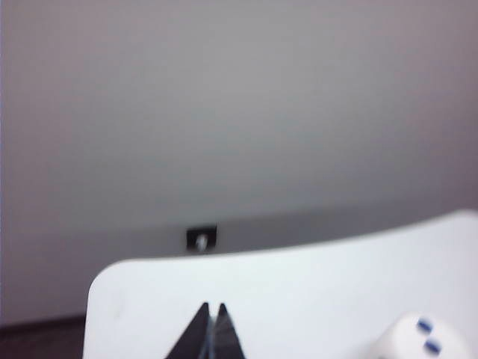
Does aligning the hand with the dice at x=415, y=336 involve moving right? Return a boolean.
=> true
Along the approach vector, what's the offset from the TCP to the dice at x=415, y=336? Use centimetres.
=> Roughly 16.9cm.
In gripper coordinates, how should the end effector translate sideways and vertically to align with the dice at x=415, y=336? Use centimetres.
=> 18.5cm right, 23.5cm down.
